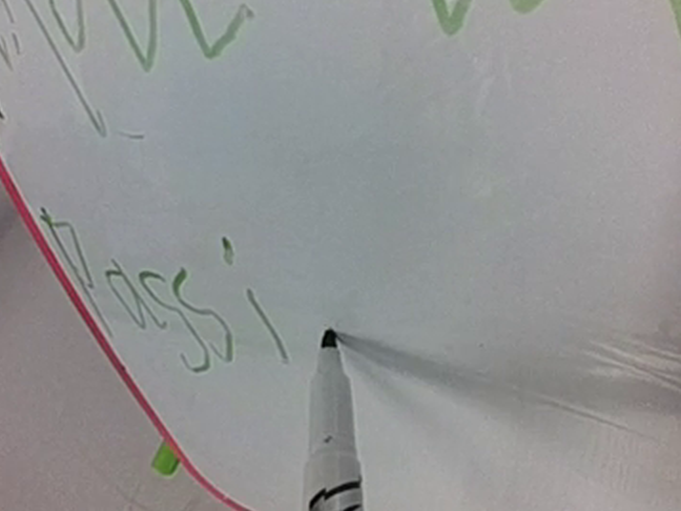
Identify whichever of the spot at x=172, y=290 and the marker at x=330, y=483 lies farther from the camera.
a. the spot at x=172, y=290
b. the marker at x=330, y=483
a.

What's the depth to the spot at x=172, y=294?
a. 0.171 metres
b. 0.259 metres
a.

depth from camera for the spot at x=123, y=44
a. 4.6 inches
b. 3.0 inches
a.

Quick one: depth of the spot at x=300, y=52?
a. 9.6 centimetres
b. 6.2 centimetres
a.

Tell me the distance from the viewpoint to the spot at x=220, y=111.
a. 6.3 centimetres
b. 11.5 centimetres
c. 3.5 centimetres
b.

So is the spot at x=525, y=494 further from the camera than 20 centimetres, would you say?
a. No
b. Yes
a.

